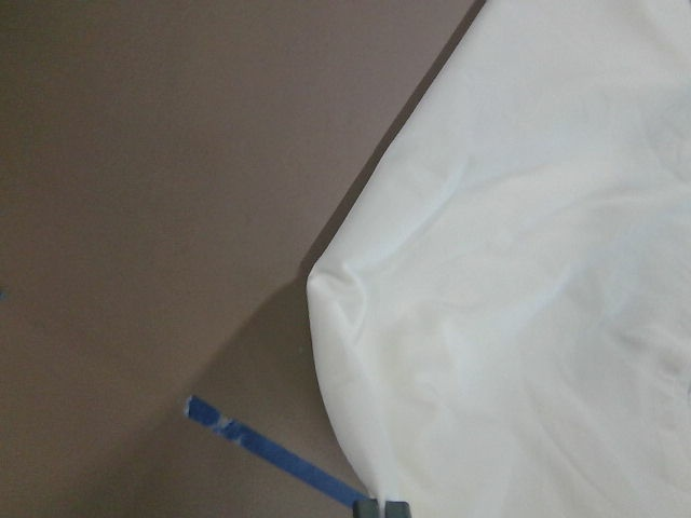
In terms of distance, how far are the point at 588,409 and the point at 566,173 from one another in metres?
0.163

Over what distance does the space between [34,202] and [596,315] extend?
1.131 ft

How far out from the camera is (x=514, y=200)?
0.318 metres

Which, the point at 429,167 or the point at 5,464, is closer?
the point at 5,464

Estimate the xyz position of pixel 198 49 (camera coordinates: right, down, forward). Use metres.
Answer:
(-0.074, -0.107, 0.251)

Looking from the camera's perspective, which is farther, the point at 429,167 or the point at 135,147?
the point at 429,167

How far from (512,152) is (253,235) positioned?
172 millimetres

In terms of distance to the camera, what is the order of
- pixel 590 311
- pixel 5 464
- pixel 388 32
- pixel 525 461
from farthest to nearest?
pixel 590 311 > pixel 525 461 > pixel 388 32 > pixel 5 464

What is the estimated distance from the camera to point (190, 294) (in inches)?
10.01

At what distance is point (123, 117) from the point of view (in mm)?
240

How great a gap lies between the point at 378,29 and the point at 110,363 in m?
0.228

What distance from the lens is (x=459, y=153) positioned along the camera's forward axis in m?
0.303

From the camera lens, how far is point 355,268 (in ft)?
0.908

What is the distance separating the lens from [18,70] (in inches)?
8.81

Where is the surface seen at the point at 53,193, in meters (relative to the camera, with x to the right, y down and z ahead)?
(-0.135, -0.031, 0.231)

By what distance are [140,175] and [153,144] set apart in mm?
17

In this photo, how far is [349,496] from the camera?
0.287 meters

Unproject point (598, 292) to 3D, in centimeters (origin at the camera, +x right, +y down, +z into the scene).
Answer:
(17.6, 2.2, 34.9)

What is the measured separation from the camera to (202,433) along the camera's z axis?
259 millimetres

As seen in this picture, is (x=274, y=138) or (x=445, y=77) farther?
(x=445, y=77)

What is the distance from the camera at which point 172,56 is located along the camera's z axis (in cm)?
24.7

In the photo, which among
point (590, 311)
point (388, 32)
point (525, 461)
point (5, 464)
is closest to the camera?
point (5, 464)

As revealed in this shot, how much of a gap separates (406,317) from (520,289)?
83 mm
